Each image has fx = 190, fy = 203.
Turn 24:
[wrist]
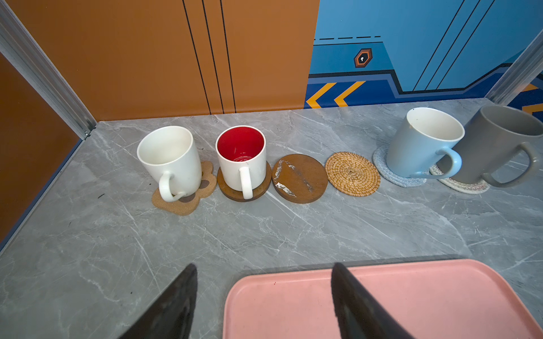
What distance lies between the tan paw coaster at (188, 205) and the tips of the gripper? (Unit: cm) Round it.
29

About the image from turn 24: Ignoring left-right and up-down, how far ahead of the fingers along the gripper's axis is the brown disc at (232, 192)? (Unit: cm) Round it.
24

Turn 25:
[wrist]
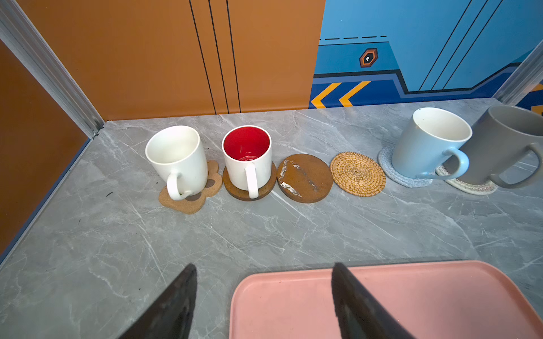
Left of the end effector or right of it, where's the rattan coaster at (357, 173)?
right

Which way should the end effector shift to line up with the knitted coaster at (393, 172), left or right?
right

